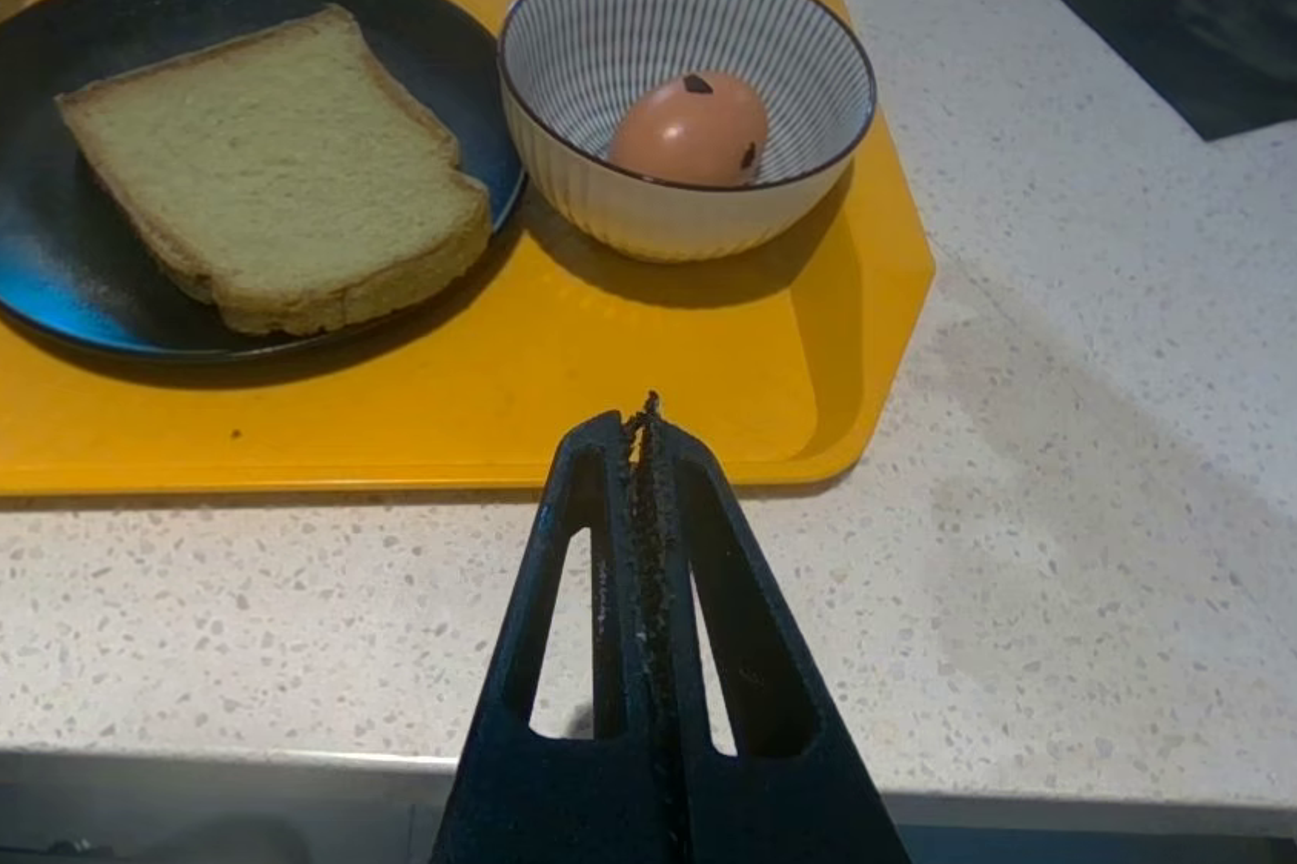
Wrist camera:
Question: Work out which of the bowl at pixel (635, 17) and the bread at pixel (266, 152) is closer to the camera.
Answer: The bread, it seems.

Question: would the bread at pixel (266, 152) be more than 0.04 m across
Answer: Yes

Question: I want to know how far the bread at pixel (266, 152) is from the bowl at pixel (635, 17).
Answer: approx 14.2 cm

